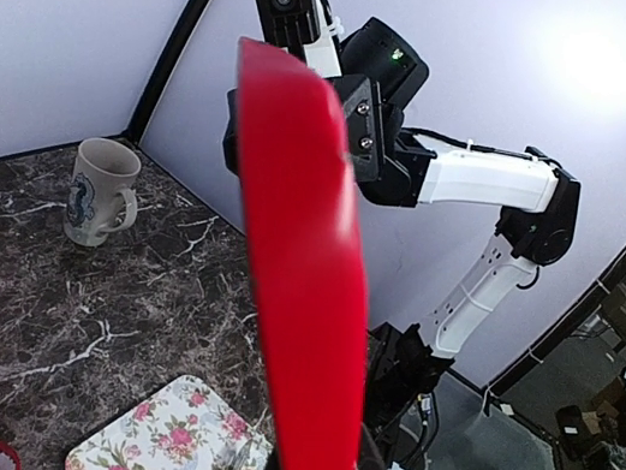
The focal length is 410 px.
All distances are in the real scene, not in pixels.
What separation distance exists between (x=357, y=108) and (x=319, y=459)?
0.215 meters

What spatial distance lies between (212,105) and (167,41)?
181 millimetres

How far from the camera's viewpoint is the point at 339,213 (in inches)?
2.05

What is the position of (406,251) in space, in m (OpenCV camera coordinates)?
(0.188, 0.034, 0.814)

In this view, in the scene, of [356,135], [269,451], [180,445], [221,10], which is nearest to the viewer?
[269,451]

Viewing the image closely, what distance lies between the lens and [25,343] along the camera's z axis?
0.379 metres

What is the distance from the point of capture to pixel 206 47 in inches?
32.20

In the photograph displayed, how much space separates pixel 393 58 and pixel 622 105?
59.6 centimetres

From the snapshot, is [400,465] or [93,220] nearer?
[93,220]

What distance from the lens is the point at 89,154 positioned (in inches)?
20.20

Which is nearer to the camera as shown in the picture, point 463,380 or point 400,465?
point 400,465

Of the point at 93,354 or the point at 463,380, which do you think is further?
the point at 463,380

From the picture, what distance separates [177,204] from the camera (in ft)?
2.527

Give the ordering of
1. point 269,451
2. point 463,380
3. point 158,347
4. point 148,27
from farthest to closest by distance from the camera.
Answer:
point 463,380, point 148,27, point 158,347, point 269,451

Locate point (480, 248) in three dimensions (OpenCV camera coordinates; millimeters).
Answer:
(327, 27, 763)

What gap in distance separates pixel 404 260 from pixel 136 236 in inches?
20.12

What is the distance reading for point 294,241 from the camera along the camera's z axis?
2.04 inches

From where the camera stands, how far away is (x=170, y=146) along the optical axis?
0.915m

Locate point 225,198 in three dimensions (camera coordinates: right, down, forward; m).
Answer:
(-0.196, -0.080, 0.904)

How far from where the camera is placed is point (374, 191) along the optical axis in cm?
36.0

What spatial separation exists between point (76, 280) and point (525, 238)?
0.586 meters

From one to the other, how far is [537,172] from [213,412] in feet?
1.543

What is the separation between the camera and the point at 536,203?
1.396 ft
